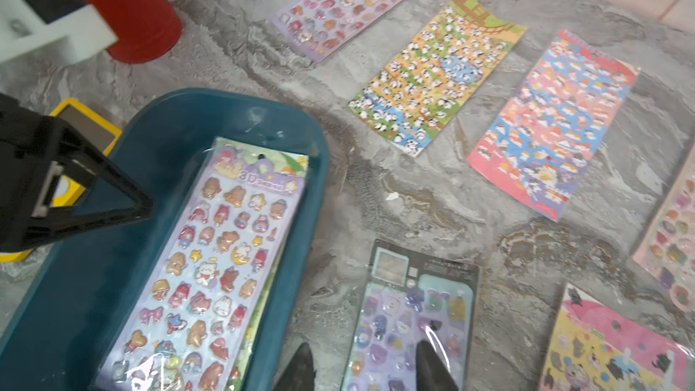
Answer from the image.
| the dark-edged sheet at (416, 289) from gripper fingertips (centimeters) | 15.6 |
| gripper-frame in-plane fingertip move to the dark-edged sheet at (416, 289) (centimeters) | 4.1 to the right and 8.7 down |
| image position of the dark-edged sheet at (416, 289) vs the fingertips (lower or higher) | higher |
